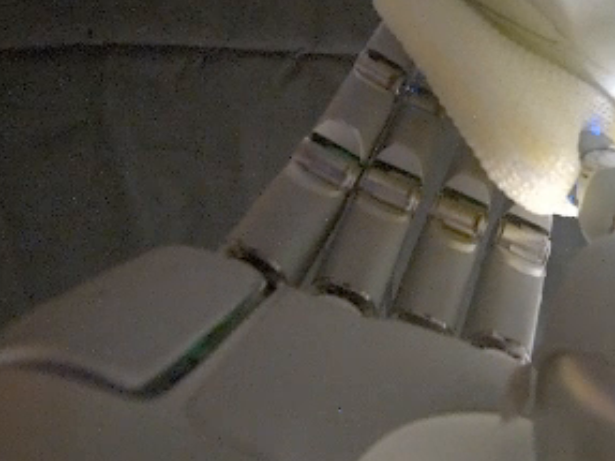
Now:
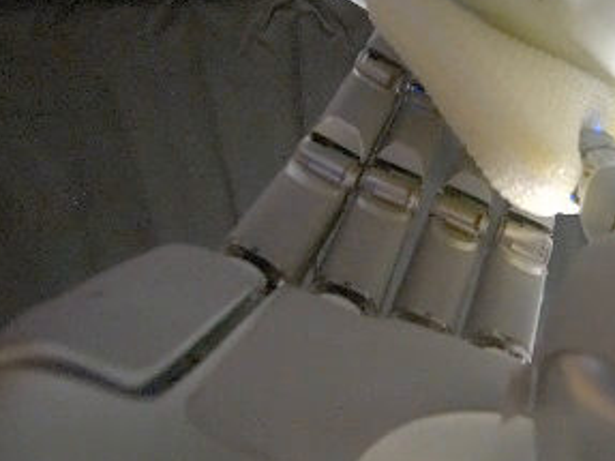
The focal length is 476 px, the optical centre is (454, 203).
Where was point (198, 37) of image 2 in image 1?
[315, 90]
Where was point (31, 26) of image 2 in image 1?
[179, 71]
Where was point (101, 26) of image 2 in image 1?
[236, 75]
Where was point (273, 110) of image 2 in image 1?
hidden
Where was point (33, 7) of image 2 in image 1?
[184, 55]
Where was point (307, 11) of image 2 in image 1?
hidden
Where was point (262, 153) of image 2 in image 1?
hidden
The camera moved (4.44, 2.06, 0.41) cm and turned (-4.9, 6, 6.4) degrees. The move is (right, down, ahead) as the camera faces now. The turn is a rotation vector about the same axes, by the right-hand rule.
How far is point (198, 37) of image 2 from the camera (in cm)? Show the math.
In image 1: (315, 90)
Lens distortion: small, but non-square pixels can throw off triangulation
Depth by eye: about 50.0 cm
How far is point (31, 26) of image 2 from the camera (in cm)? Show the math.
In image 1: (179, 71)
Lens distortion: small, but non-square pixels can throw off triangulation
Depth by eye: about 42.3 cm
